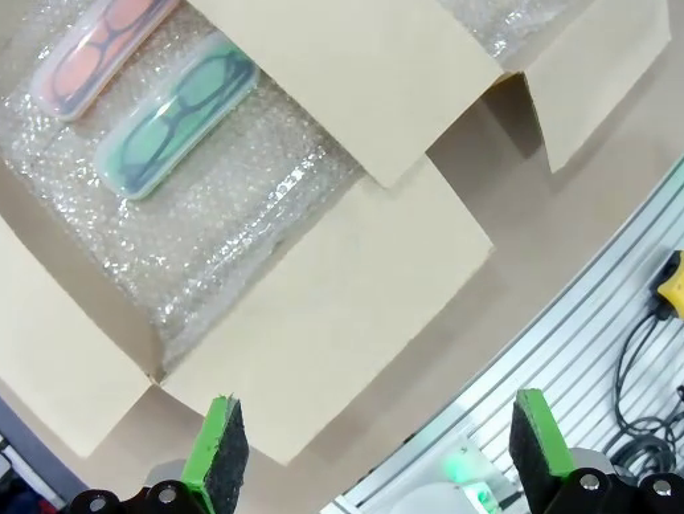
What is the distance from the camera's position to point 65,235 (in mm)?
395

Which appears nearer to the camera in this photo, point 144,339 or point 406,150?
point 406,150

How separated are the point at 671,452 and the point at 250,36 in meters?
0.834

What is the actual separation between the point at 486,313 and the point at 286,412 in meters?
0.214

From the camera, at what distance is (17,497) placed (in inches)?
41.79

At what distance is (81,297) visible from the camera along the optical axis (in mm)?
320

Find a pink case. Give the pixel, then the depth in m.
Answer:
(103, 41), 0.327 m

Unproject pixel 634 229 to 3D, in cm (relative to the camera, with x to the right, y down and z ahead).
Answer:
(42.0, -4.2, 60.1)

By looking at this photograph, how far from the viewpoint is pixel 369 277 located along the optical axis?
0.329 metres

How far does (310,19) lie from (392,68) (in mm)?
63

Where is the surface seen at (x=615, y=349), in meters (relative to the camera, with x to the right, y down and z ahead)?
(0.398, 0.133, 0.611)

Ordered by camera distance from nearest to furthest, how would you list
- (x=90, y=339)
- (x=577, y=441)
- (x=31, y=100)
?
(x=90, y=339) < (x=31, y=100) < (x=577, y=441)

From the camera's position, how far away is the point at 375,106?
302 millimetres

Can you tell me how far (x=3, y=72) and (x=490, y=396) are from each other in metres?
0.696

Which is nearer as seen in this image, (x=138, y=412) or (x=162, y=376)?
(x=162, y=376)

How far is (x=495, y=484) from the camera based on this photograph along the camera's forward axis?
592mm

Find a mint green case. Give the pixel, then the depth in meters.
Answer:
(177, 119), 0.368 meters

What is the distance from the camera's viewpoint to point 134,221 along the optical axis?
40.4 cm

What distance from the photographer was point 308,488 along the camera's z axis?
439 mm
